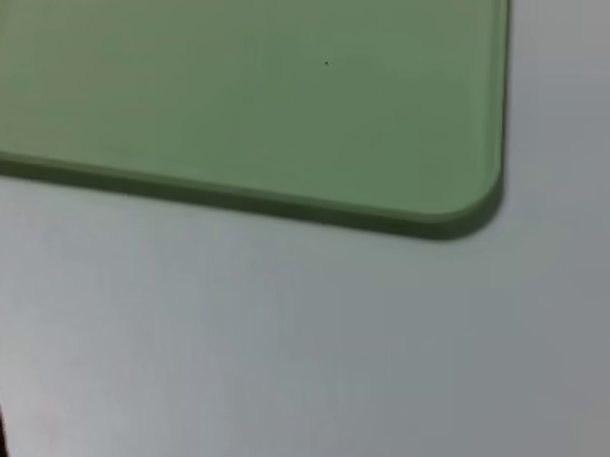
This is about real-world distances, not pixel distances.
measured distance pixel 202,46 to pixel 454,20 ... 0.124 metres
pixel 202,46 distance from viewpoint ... 0.435 metres
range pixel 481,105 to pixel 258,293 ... 0.140 metres
